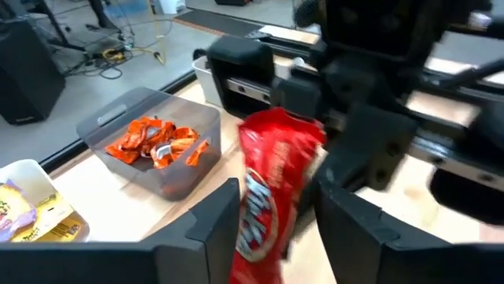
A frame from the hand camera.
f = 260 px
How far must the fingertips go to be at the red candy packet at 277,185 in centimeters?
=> 1.3 centimetres away.
